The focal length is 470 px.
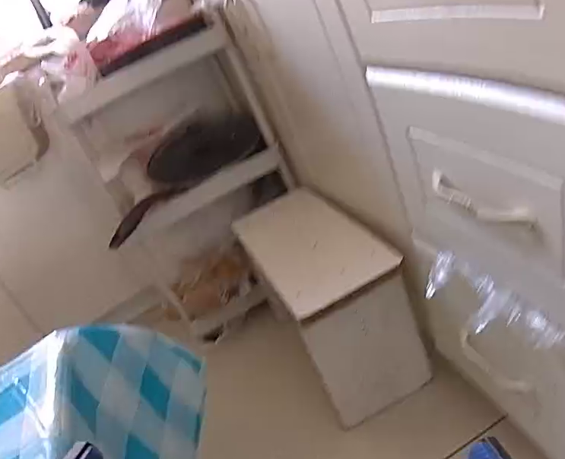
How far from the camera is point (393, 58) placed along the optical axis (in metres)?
0.431

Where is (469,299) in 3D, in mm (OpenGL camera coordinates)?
(216, -75, -506)

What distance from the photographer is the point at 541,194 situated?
32.3cm

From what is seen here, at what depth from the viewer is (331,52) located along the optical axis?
1.809 feet

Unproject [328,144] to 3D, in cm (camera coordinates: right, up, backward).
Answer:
(7.1, 13.6, -73.6)

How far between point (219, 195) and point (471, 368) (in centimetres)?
57.7

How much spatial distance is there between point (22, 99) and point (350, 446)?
0.922 meters

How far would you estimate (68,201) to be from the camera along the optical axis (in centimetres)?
105.3

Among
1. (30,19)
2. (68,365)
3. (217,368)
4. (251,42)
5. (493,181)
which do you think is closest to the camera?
(493,181)

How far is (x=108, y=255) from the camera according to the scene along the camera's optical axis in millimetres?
1142

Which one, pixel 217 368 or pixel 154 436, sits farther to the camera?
pixel 217 368

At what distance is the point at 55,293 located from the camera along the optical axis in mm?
1114

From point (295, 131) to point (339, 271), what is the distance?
31.4cm

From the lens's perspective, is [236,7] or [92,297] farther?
[92,297]

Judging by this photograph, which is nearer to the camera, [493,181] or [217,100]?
[493,181]

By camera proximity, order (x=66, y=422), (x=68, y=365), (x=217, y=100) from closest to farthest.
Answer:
(x=66, y=422) → (x=68, y=365) → (x=217, y=100)

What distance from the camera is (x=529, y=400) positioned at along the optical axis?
1.507 feet

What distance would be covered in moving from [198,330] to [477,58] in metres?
0.829

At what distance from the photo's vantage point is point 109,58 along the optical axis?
0.830 metres

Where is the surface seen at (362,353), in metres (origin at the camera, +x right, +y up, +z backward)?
(0.119, -0.183, -0.672)

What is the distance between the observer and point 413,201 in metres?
0.552

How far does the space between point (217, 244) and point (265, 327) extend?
21.2 cm

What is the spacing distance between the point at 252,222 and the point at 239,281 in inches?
6.97
